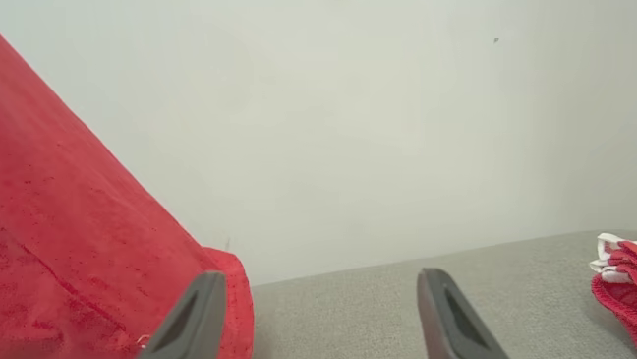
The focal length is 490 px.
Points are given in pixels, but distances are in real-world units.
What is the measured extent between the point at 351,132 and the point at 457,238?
0.207 meters

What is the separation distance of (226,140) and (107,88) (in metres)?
0.156

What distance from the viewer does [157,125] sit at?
2.090 ft

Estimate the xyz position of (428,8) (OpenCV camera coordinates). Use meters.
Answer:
(0.130, -0.199, 0.605)

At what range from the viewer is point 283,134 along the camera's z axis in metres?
0.635

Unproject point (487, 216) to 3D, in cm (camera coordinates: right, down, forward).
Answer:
(23.1, 5.0, 64.8)

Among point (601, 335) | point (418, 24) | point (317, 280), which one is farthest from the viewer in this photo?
point (418, 24)

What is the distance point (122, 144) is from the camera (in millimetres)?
641

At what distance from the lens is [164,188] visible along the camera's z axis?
650 mm

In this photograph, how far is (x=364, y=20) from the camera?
61.0cm

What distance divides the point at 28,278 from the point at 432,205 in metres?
0.512

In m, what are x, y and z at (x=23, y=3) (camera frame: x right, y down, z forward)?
(-0.348, -0.204, 0.614)

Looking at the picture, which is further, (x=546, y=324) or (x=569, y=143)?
(x=569, y=143)

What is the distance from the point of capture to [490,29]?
60.8 centimetres

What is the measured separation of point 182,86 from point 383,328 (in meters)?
0.413

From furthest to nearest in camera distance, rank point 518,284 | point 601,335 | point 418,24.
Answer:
point 418,24, point 518,284, point 601,335

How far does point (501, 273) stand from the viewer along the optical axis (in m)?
0.421

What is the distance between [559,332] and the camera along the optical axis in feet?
1.045

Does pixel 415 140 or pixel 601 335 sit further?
pixel 415 140

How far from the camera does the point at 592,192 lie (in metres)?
0.638

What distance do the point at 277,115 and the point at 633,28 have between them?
0.448 metres

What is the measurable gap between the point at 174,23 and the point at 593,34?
0.505m
